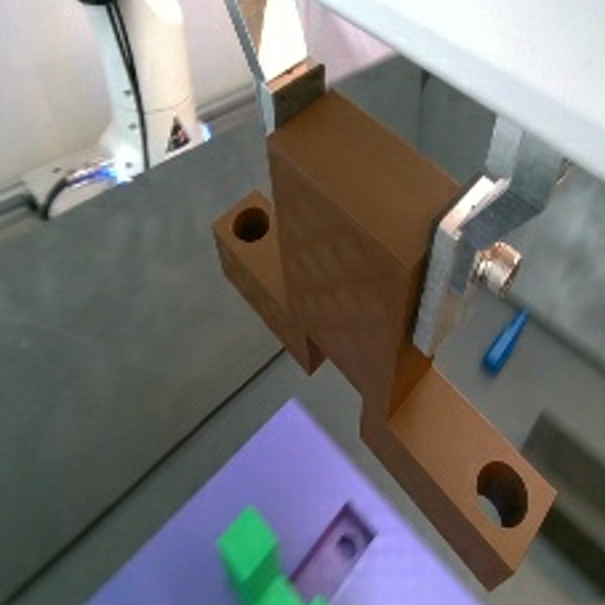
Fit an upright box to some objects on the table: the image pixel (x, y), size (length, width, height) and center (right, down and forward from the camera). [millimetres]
blue plastic piece: [507, 339]; [97, 22, 20]; [271, 51, 532] mm

